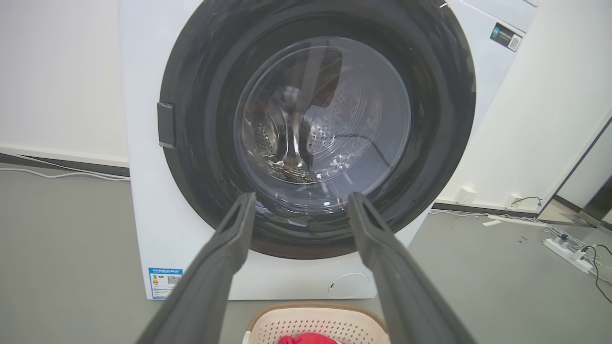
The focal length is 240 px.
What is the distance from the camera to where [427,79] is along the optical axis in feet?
1.145

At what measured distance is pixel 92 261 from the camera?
1.909ft

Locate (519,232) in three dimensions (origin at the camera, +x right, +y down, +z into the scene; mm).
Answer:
(1104, 336, 1141)

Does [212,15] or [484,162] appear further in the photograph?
[484,162]

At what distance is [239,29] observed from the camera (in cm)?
27.9

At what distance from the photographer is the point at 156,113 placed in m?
0.325

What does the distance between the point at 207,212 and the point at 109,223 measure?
554mm

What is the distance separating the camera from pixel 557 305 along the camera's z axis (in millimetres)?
755

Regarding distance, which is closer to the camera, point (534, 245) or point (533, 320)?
point (533, 320)

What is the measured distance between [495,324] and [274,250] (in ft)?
2.360

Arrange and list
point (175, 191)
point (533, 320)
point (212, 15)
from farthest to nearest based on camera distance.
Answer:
point (533, 320), point (175, 191), point (212, 15)

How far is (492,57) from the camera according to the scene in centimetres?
37.8

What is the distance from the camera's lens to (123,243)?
65.1 cm

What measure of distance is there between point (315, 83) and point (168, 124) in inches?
8.60

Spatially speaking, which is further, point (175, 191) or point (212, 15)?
point (175, 191)

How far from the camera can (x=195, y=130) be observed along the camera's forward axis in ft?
1.056

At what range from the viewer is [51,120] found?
87.1cm

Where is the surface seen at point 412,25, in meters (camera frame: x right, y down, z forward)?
(0.144, -0.188, 0.301)

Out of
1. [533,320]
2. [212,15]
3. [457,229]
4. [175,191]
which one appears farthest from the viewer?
[457,229]

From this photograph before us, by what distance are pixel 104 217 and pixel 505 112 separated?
1.574m

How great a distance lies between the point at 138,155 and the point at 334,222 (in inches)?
13.90

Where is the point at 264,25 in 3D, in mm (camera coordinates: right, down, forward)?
(-49, -176, 285)

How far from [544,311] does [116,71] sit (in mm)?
1717
